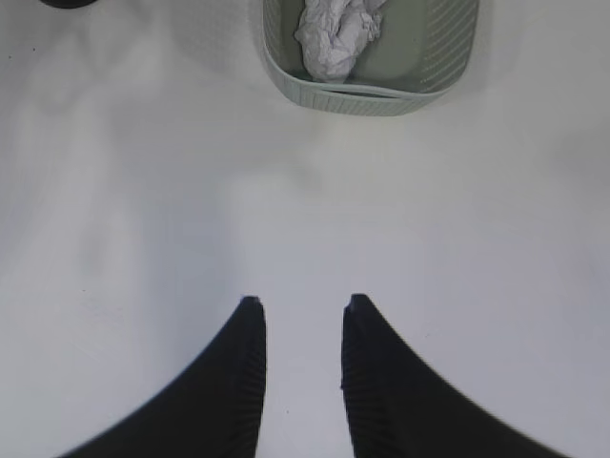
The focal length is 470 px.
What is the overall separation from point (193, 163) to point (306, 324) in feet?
0.55

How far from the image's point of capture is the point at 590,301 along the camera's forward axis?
41.1 centimetres

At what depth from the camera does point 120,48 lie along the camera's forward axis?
0.41m

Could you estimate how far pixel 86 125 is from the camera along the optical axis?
400mm

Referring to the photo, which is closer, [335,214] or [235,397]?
[235,397]

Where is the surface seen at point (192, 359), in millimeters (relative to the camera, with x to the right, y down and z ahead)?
(-94, 121, 385)

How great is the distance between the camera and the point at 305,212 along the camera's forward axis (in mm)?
403

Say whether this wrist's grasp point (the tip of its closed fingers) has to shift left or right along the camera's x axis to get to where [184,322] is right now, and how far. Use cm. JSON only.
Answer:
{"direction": "left", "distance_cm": 10.0}

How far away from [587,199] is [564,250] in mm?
51

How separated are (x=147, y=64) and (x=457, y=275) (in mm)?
325

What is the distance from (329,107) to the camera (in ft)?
1.27

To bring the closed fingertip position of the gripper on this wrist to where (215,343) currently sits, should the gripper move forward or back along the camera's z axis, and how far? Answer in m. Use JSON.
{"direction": "back", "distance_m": 0.029}

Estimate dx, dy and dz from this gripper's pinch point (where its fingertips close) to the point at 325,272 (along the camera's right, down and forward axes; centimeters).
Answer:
(1.7, 2.7, 27.8)

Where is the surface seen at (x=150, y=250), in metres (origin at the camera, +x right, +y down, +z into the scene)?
(-0.131, 0.033, 0.392)

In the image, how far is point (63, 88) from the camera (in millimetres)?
402

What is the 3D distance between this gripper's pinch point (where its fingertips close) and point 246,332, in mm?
29

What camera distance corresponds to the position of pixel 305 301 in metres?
0.40

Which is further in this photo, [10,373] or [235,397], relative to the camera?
[10,373]

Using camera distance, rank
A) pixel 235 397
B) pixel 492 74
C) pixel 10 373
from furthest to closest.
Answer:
1. pixel 492 74
2. pixel 10 373
3. pixel 235 397

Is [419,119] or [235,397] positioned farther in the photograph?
[419,119]

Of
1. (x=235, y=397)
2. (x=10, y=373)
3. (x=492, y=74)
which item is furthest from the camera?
(x=492, y=74)

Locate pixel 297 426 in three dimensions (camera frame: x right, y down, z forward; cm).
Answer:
(-0.8, 17.6, 38.5)

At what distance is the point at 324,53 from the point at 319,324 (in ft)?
0.73

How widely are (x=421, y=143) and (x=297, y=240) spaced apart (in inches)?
5.51

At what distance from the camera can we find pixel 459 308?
0.40 m

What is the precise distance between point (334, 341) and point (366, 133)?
0.18 metres

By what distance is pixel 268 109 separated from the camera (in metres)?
0.41
